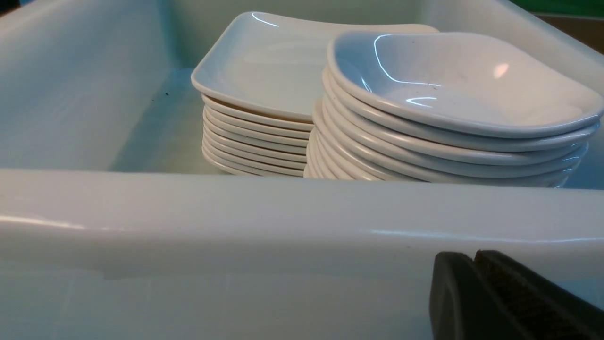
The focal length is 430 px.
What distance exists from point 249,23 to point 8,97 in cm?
28.8

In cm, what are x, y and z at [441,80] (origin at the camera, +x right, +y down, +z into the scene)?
(8.3, -5.7, 25.9)

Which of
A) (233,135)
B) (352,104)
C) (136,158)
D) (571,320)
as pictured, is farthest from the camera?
(136,158)

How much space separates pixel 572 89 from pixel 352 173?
114 mm

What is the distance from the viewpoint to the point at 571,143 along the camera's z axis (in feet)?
0.591

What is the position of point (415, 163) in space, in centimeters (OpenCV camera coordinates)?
(4.7, -0.5, 17.8)

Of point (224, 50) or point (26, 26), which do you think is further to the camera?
point (224, 50)

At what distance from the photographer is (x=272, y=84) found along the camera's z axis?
39.2 centimetres

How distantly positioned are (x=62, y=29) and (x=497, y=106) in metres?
0.330

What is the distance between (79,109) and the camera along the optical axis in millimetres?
372

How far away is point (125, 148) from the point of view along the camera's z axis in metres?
0.449

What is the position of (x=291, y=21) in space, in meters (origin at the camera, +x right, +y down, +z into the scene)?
(-0.015, -0.188, 0.522)

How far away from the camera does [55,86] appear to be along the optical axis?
0.338 meters

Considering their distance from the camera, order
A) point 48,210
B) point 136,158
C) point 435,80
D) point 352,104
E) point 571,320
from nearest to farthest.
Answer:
1. point 571,320
2. point 48,210
3. point 352,104
4. point 435,80
5. point 136,158

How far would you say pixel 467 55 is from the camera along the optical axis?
262mm

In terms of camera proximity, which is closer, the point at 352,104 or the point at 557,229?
the point at 557,229

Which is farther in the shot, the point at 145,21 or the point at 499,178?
the point at 145,21

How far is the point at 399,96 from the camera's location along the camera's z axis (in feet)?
0.802

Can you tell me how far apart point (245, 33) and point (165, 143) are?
15.4cm

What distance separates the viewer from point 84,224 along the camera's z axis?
123 millimetres

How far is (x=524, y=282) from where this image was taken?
0.095m

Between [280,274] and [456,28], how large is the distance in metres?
0.414

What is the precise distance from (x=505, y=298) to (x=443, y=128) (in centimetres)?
8.7
